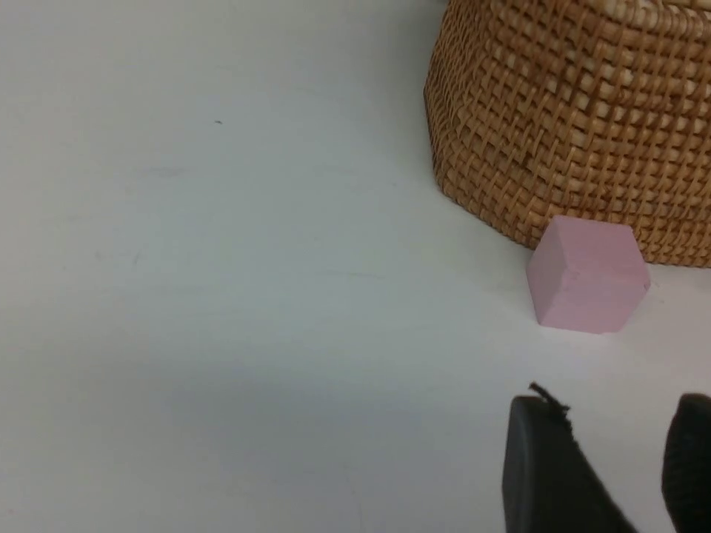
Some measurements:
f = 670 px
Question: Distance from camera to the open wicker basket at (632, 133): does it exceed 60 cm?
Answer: No

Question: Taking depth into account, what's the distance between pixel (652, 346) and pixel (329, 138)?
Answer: 18.7 cm

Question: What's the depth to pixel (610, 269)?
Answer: 26.9 cm

